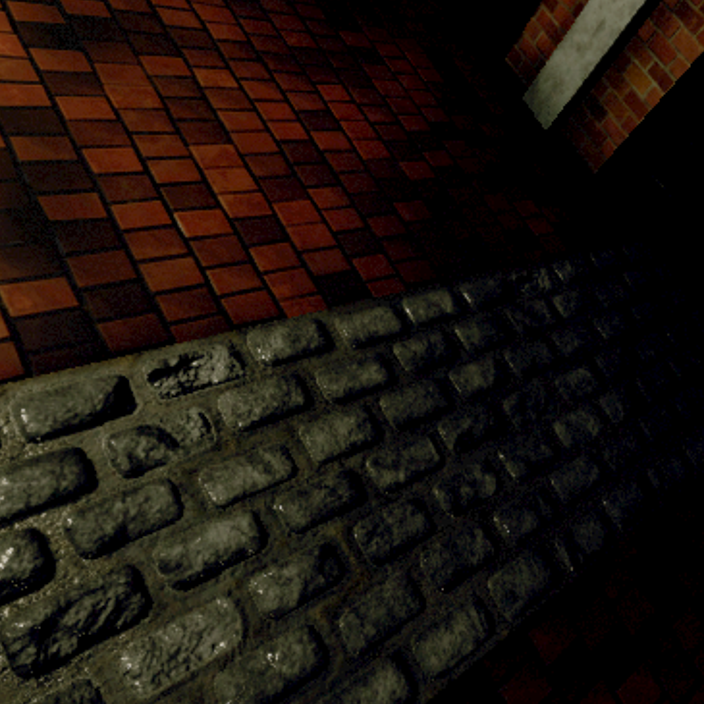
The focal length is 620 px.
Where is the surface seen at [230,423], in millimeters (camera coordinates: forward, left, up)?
(1939, 354, -219)

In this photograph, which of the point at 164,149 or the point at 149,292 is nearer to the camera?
the point at 149,292

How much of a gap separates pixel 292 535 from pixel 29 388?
0.81 meters

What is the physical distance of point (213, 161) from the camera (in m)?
2.55

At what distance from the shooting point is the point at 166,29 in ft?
9.54

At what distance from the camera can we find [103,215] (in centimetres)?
222

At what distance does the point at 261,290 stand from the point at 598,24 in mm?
2661

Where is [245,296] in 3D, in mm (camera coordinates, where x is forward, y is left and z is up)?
(2250, 356, 194)

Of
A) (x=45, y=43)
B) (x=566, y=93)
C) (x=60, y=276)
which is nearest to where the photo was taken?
(x=60, y=276)

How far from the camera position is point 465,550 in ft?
6.51

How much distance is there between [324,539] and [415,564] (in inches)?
11.9

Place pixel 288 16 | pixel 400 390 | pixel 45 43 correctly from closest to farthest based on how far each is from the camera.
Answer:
pixel 400 390, pixel 45 43, pixel 288 16

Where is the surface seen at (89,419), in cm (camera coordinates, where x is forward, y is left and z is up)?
(180, 70, -19)

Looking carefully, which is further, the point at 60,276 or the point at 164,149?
the point at 164,149

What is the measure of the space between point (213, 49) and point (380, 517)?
2266 mm

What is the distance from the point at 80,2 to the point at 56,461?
2043mm

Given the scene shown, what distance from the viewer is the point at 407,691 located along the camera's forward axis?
168 cm

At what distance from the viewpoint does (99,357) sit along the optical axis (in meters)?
1.94

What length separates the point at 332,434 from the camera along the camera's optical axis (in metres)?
2.04

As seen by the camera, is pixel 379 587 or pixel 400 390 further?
pixel 400 390

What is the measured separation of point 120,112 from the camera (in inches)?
98.8

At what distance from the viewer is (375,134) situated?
309cm

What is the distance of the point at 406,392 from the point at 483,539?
1.92 feet
